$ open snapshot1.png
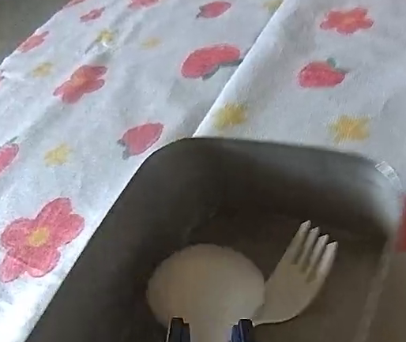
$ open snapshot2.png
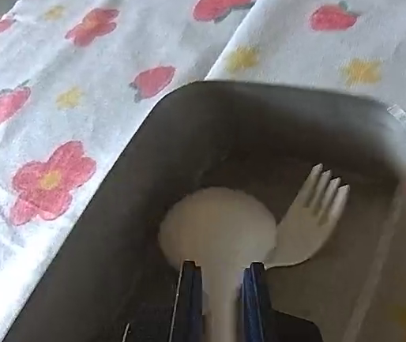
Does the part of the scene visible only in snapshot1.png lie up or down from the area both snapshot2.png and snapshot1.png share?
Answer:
up
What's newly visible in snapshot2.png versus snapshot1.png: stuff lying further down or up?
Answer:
down
